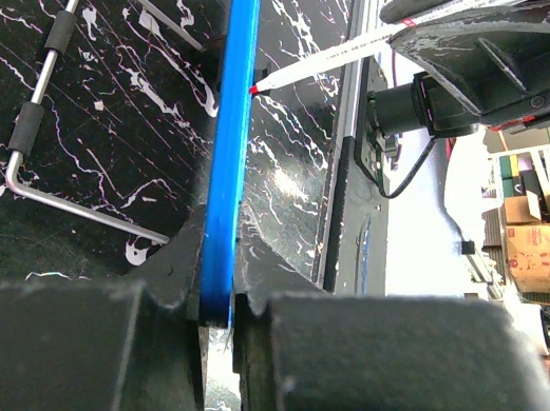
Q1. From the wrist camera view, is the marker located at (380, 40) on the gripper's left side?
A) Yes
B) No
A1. B)

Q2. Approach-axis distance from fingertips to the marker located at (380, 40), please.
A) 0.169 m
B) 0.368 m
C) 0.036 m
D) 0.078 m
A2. D)

